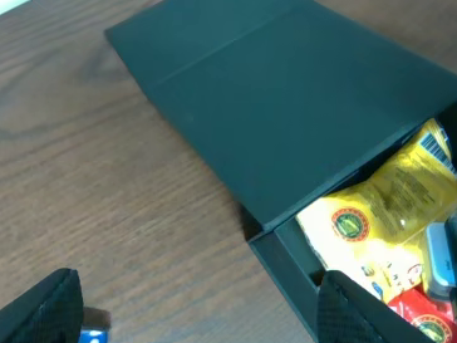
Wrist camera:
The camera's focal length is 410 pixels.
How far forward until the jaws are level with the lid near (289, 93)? 257 millimetres
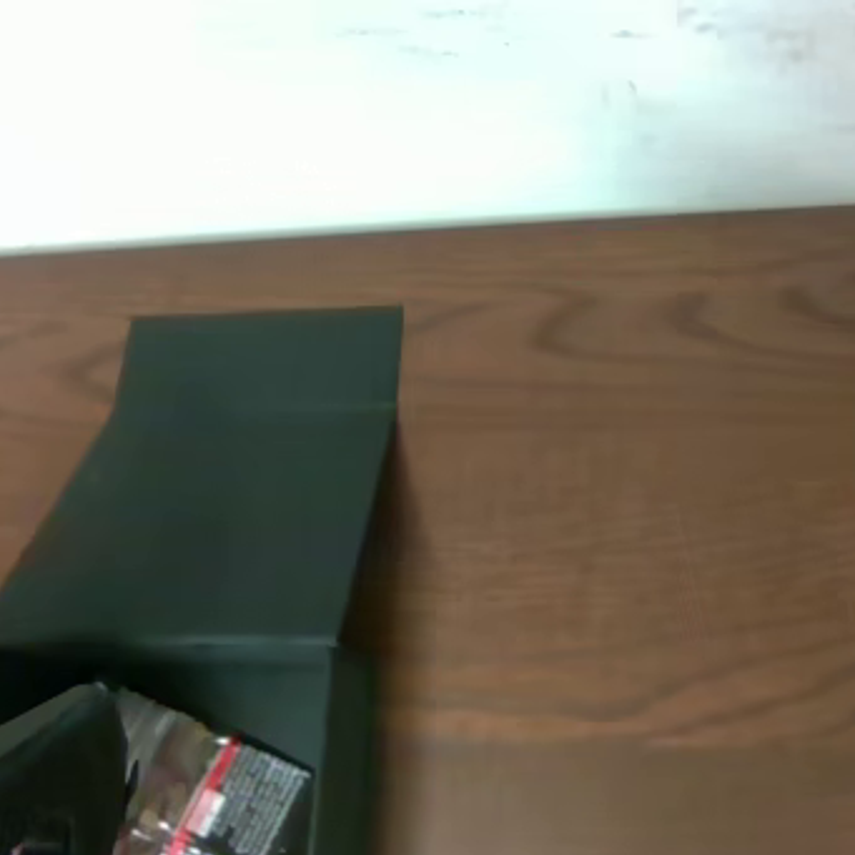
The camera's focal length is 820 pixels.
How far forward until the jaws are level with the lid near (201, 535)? 333 millimetres
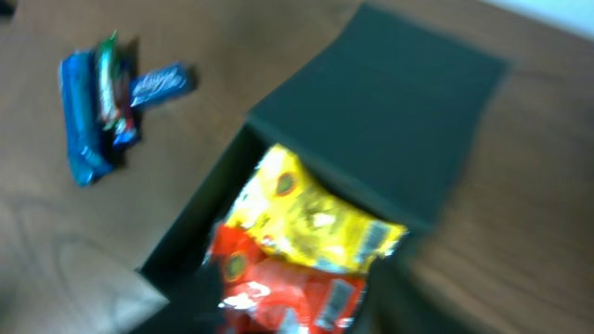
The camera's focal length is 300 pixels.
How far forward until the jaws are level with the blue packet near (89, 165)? 274 millimetres
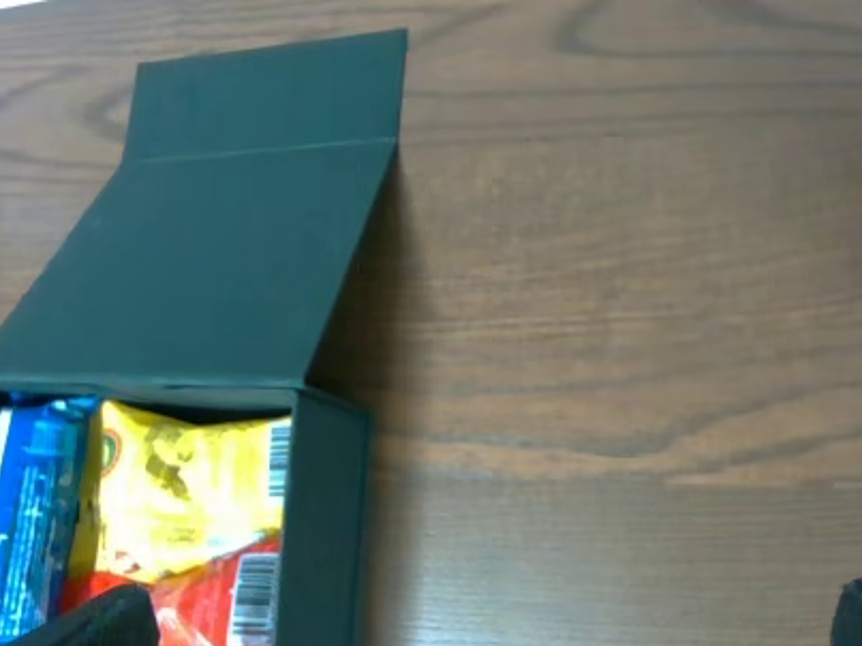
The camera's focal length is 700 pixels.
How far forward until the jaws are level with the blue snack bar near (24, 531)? 210 millimetres
